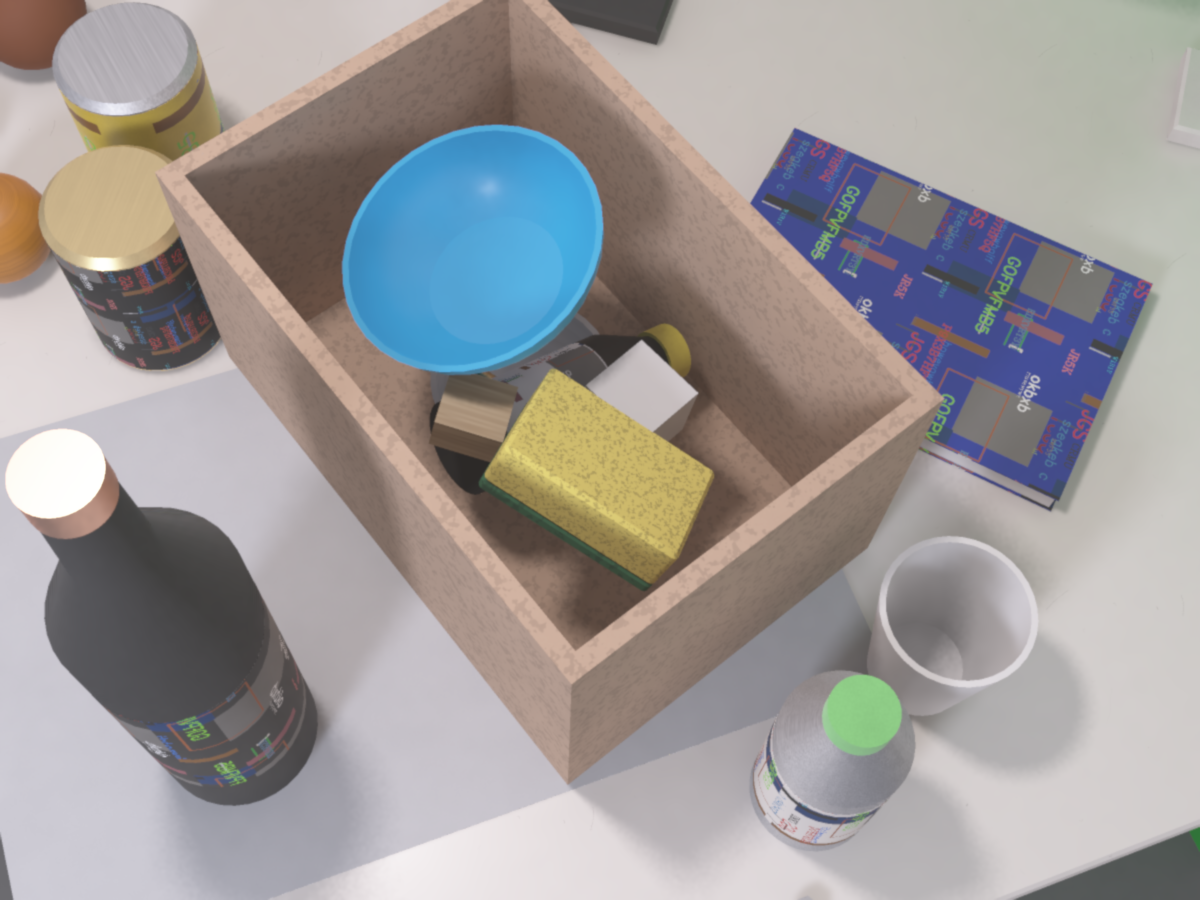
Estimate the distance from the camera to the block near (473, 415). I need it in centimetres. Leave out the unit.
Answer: 66.9
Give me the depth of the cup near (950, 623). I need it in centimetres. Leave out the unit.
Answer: 75.2
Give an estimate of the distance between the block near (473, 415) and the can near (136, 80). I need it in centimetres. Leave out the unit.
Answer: 26.8
